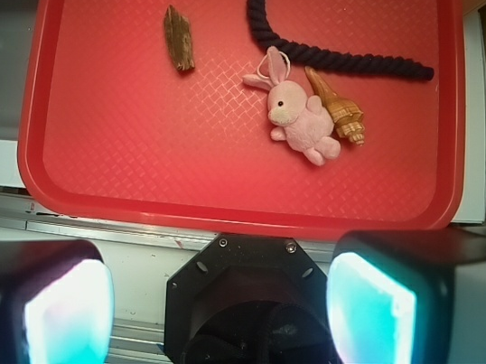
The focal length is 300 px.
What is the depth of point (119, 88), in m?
0.292
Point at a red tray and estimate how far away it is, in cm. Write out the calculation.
Pixel: (234, 193)
Endpoints: (27, 85), (462, 85)
Size in pixels = 462 - 27 = 435 px
Real size ~ 42.0 cm
Distance from the camera = focal length * real size / size in pixels = 300 * 42.0 / 435 = 29.0 cm
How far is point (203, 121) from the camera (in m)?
0.287
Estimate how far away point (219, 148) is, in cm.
28.5
